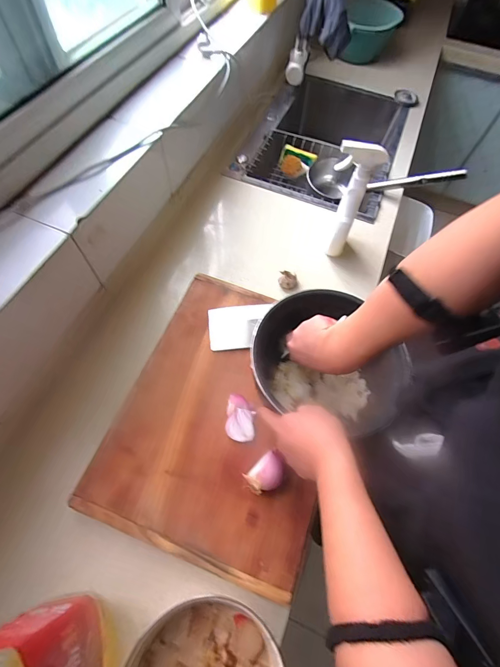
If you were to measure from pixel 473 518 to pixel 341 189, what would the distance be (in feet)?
3.062

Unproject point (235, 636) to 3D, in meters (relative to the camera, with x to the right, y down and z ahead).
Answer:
(-0.019, 0.395, 0.415)

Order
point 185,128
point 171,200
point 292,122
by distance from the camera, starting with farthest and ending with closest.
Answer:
point 292,122
point 171,200
point 185,128

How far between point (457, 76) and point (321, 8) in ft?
2.547

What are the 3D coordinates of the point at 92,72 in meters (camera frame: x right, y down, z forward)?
(-0.301, -0.499, 0.609)

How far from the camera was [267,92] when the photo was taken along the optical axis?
100.5 centimetres

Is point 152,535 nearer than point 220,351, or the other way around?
point 152,535

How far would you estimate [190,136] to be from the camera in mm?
734

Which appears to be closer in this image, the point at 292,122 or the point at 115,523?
the point at 115,523

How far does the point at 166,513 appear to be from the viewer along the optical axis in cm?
49.8

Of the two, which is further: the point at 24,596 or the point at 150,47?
the point at 150,47

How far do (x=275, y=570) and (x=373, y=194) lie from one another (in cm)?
88.5

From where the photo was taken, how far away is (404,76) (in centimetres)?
123.2

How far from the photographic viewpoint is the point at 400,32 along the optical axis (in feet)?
3.841

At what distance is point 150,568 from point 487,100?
1908 mm

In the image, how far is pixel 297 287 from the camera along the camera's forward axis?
731 millimetres

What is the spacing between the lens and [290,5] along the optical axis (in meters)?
1.040

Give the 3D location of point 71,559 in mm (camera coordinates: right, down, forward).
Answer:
(-281, 356, 501)

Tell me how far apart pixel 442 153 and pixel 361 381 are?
4.573 feet

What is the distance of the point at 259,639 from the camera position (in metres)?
0.414

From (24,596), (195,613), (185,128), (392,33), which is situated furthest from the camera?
(392,33)

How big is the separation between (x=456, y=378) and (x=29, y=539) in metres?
0.663

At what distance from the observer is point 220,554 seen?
474 millimetres
